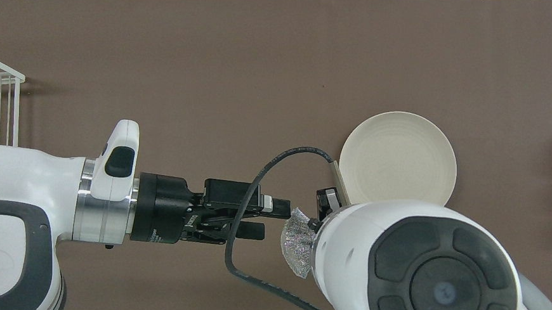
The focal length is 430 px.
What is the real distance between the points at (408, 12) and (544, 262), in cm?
56.6
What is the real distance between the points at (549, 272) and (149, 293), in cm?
77.1
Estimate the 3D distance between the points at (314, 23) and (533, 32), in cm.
44.8
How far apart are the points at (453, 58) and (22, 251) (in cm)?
80.2
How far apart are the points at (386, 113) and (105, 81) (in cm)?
57.0
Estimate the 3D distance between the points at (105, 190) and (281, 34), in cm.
58.0
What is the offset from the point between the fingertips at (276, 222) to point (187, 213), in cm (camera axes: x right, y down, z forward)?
-8.9, -1.7, -6.7
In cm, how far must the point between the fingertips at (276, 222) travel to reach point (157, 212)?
14.5
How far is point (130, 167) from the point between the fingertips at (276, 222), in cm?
18.4
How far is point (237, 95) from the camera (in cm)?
88.0
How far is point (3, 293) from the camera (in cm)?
34.9
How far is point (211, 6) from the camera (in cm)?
89.0
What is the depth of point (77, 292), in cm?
82.9
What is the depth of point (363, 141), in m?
0.85
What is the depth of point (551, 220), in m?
0.85
